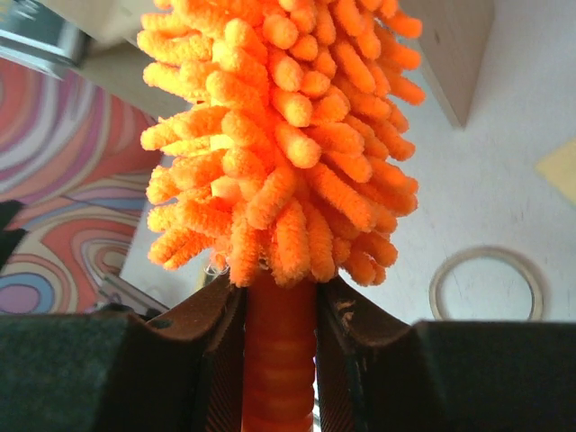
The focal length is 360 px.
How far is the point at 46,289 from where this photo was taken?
70.0cm

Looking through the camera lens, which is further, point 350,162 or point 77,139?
point 77,139

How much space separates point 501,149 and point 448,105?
0.232ft

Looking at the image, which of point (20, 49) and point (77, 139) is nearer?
point (20, 49)

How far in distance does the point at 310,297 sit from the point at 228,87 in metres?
0.067

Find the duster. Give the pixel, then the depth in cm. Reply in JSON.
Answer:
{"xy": [278, 126], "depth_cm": 10.4}

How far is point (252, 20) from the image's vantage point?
0.334 feet

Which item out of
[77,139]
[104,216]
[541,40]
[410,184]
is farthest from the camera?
[104,216]

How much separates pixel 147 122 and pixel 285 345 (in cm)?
79.8

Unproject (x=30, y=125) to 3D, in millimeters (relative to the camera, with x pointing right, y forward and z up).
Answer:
(-465, 639, 171)

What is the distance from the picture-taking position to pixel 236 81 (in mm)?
95

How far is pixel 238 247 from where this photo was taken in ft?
0.328

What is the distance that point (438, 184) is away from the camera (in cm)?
38.7

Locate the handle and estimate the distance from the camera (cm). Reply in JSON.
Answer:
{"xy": [278, 360], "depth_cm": 10.8}

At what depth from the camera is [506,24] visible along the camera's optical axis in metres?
0.392

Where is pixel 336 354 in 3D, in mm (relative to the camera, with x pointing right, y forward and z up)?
(10, 74, -28)

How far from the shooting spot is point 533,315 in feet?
0.982

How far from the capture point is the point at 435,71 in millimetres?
311
